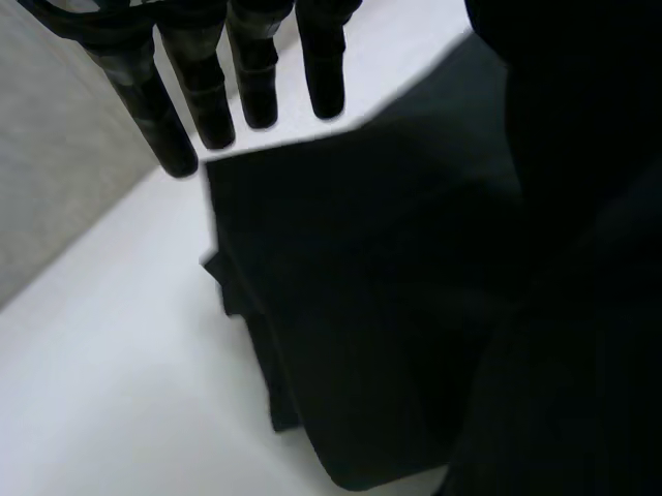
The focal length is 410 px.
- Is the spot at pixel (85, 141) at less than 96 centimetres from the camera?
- Yes.
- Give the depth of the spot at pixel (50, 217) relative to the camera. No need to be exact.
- ~45 centimetres.
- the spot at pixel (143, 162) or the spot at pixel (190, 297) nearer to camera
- The spot at pixel (190, 297).
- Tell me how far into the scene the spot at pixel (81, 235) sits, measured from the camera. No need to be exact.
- ~47 centimetres.
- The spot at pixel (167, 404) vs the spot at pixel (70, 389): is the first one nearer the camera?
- Yes.
